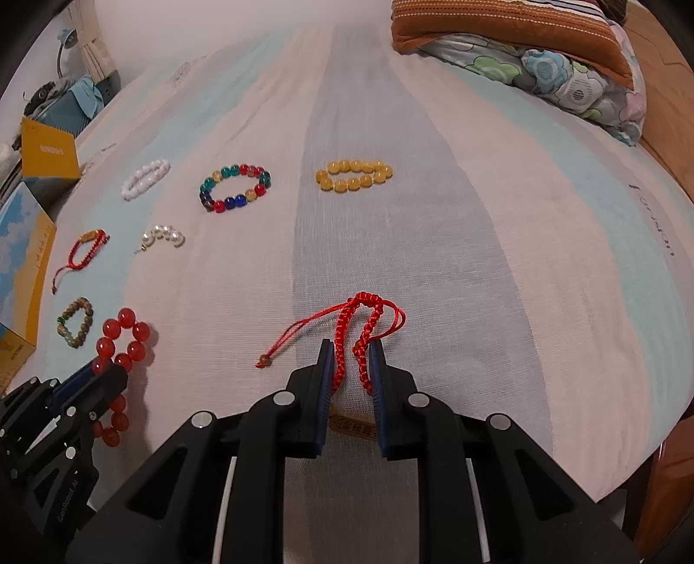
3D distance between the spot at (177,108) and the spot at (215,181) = 16.3 in
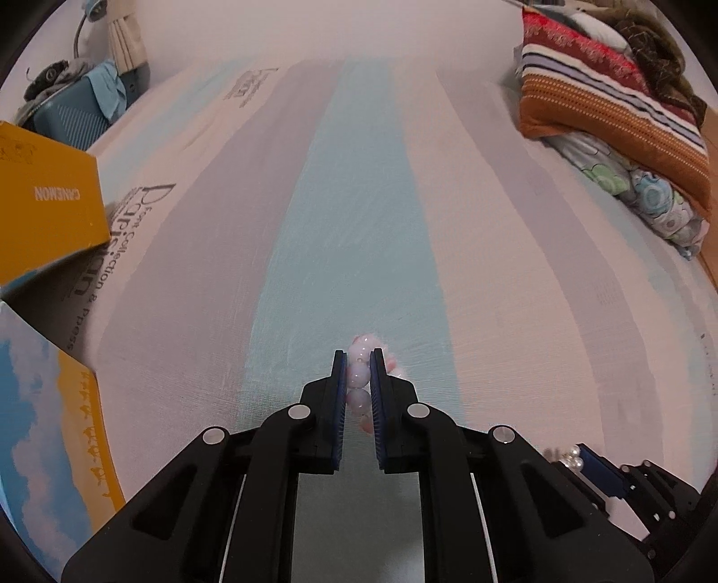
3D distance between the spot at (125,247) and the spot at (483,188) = 18.3 in
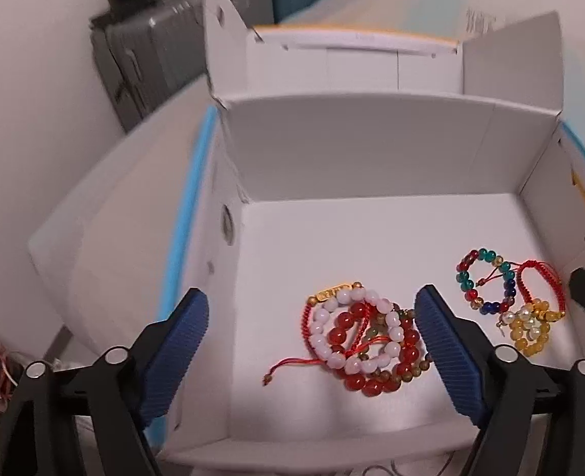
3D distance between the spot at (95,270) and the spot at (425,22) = 36.6 in
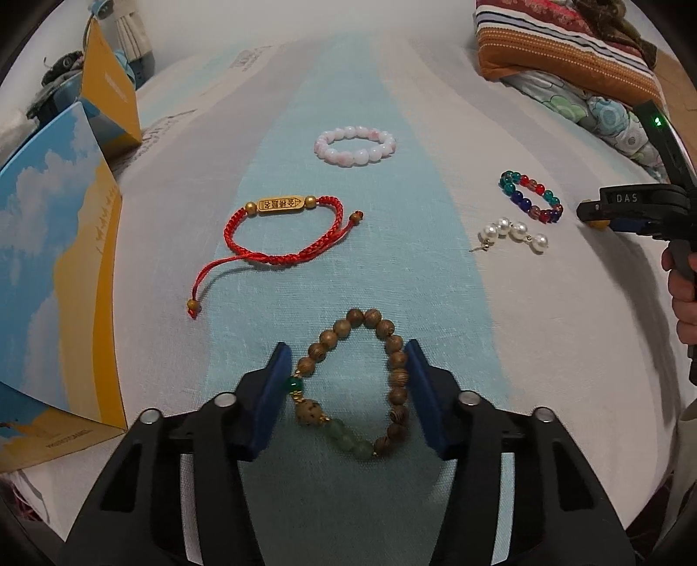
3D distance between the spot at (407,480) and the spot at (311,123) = 12.1 in
